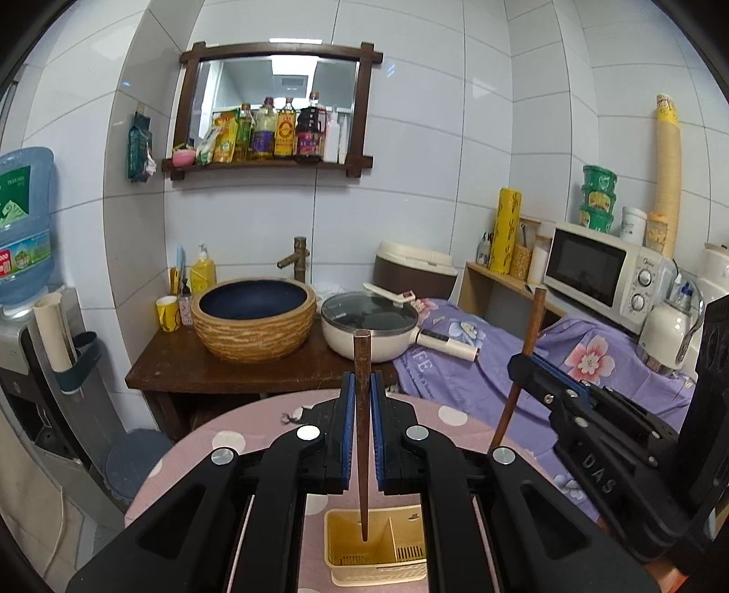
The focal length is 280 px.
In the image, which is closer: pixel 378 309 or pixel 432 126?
pixel 378 309

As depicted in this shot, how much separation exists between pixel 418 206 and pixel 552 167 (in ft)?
2.045

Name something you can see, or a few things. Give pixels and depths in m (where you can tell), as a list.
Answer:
- microwave (602, 274): 0.644 m
- water dispenser (28, 228)
- pink dotted cloth (456, 418): 0.588 m
- white pan (369, 326)
- basin (253, 319)
- cream plastic utensil holder (346, 570)

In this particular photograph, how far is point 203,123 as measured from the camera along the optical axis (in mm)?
756

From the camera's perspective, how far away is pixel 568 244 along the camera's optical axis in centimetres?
77.1

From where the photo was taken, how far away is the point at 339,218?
3.362ft

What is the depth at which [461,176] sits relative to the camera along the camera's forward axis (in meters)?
1.071

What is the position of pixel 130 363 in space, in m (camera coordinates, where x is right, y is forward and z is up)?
(-0.699, 0.607, -0.170)

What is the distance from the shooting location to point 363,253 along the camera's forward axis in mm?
1102

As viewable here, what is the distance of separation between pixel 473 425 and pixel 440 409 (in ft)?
0.296

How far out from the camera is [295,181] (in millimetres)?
928

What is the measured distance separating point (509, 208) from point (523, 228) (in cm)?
10.8

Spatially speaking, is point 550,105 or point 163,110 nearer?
point 163,110

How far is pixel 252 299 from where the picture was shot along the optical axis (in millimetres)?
920

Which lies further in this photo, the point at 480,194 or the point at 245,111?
the point at 480,194

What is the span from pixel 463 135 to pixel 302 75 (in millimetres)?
717

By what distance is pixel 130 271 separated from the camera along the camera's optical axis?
0.624 metres

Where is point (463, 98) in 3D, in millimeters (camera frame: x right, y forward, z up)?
(438, 921, 919)
